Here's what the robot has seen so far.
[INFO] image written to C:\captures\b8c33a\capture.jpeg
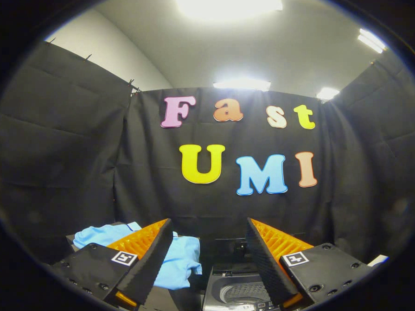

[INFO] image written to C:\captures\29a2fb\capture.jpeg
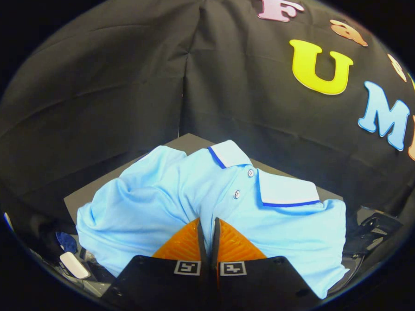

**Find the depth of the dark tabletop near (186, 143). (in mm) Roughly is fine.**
The dark tabletop near (186, 143) appears at a camera distance of 335 millimetres.

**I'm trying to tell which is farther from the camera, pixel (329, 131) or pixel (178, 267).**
Of pixel (329, 131) and pixel (178, 267), the one with the larger depth is pixel (329, 131).

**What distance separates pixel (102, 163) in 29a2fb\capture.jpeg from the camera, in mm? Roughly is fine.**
The depth of pixel (102, 163) in 29a2fb\capture.jpeg is 598 millimetres.

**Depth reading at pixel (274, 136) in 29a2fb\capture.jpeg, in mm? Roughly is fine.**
Pixel (274, 136) in 29a2fb\capture.jpeg lies at roughly 671 millimetres from the camera.

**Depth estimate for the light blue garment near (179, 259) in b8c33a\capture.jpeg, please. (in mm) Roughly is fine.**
From where the picture was taken, the light blue garment near (179, 259) in b8c33a\capture.jpeg is about 308 millimetres away.

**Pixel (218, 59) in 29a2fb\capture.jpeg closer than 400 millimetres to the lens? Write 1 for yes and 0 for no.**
0

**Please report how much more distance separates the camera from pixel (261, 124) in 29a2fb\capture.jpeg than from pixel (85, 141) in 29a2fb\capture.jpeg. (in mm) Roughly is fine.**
Taking pixel (85, 141) in 29a2fb\capture.jpeg as the reference, pixel (261, 124) in 29a2fb\capture.jpeg is farther away by 172 millimetres.

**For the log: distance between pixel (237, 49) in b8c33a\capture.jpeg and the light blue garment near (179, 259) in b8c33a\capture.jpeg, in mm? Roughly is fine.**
The vector from pixel (237, 49) in b8c33a\capture.jpeg to the light blue garment near (179, 259) in b8c33a\capture.jpeg has a length of 2752 millimetres.

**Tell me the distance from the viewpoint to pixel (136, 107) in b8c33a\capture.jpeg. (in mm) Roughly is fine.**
Along the camera's viewing axis, pixel (136, 107) in b8c33a\capture.jpeg is 1181 millimetres out.

